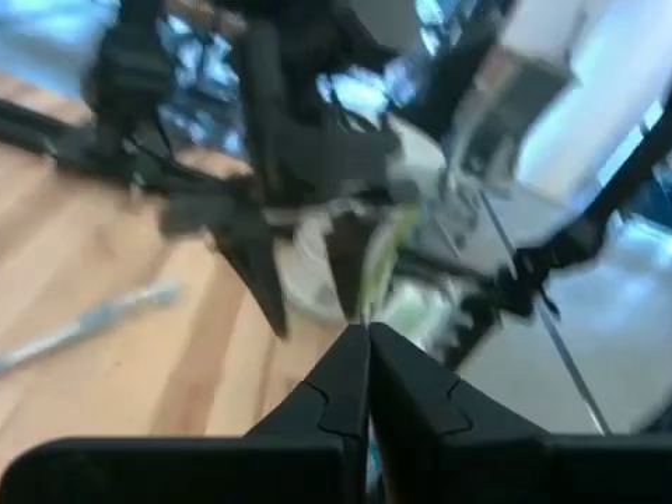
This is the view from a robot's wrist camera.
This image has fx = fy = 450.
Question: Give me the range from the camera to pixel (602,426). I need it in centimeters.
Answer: 193.1 cm

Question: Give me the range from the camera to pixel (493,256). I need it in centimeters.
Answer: 286.0 cm

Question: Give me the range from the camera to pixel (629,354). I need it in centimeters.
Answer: 252.2 cm

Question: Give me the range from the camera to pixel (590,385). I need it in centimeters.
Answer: 212.9 cm

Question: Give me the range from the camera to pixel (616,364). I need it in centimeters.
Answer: 238.4 cm

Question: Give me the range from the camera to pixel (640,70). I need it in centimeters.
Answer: 345.8 cm

